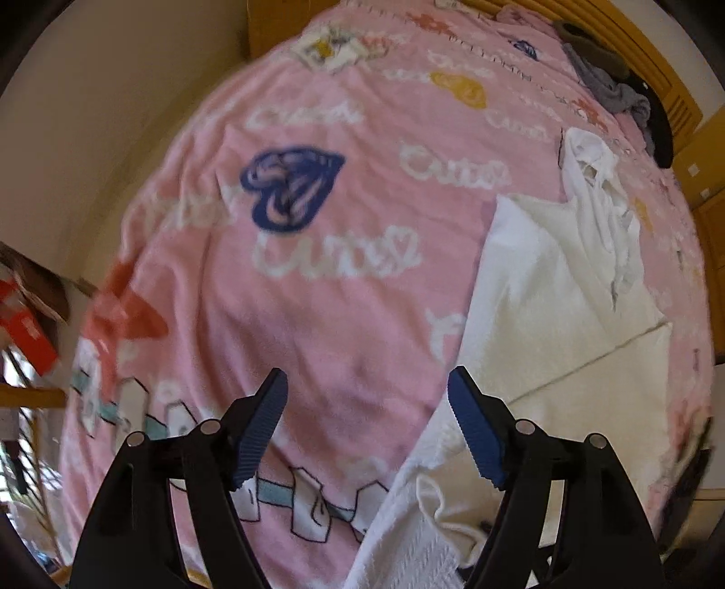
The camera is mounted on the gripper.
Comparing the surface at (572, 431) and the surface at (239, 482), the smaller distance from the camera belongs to the surface at (239, 482).
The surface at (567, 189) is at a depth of 31.4 centimeters.
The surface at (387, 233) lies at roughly 24.8 centimeters from the camera.
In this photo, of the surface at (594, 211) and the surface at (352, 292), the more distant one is the surface at (594, 211).
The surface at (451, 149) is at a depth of 30.2 centimeters.
